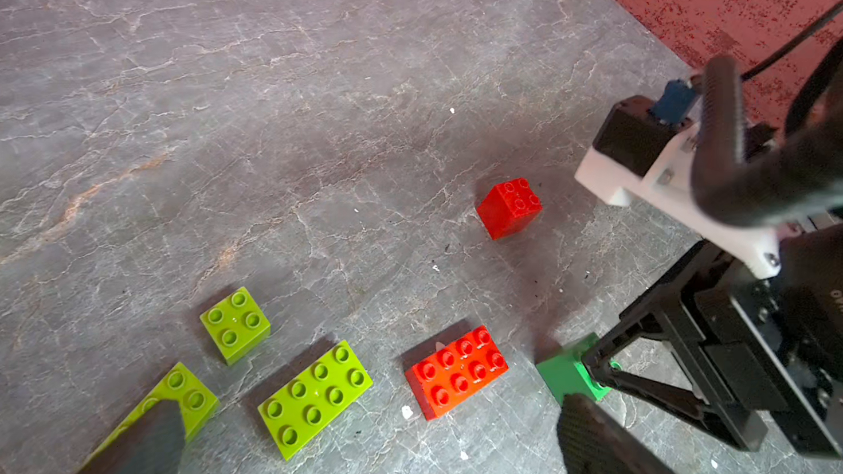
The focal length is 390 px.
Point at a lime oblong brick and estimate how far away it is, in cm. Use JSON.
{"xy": [313, 397], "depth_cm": 23.1}
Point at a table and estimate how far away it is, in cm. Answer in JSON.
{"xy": [301, 94], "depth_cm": 38.6}
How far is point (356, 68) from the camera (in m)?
0.425
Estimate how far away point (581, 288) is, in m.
0.340
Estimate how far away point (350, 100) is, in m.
0.399
